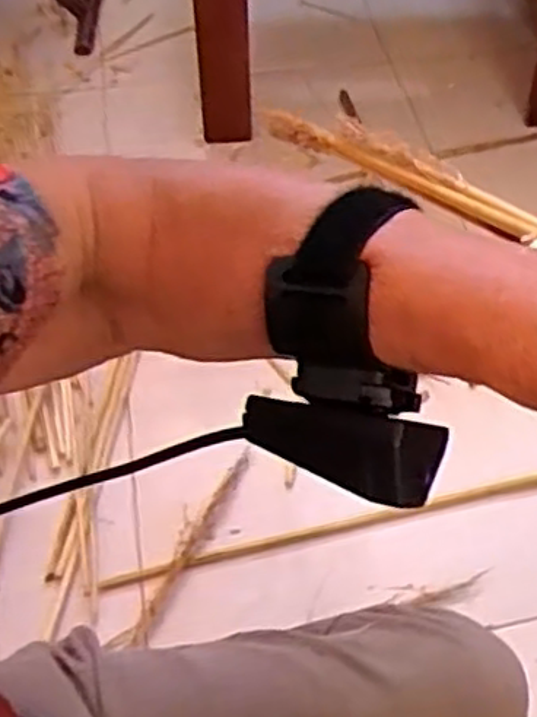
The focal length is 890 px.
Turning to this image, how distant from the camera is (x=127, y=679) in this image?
51.8 centimetres

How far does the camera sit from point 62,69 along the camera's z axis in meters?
1.63

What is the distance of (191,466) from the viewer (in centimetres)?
100.9

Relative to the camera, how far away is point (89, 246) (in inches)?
12.35

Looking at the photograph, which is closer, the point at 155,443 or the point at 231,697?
the point at 231,697

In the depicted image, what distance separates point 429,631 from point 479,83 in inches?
45.58

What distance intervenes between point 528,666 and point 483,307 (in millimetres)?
737

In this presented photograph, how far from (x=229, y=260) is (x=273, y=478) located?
72.5 centimetres

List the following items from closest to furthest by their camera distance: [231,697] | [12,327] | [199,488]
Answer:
[12,327], [231,697], [199,488]

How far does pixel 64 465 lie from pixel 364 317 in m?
0.81

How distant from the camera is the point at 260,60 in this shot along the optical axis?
1696 mm

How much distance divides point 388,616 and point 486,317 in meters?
0.34

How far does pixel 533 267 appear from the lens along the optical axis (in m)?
0.26

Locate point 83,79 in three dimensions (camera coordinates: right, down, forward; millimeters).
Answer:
(-336, -513, 1652)

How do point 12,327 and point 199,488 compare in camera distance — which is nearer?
point 12,327

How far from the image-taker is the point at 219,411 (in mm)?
1039

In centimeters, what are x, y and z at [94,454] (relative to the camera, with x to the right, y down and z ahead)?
(-19.1, 10.5, 104.5)

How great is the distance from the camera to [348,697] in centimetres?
49.6

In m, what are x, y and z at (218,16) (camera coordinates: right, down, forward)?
(-0.066, -0.447, 1.149)

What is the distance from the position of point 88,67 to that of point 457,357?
4.879 feet

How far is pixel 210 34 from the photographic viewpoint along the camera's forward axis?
1.17 m

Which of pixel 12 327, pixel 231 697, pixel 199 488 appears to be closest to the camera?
pixel 12 327
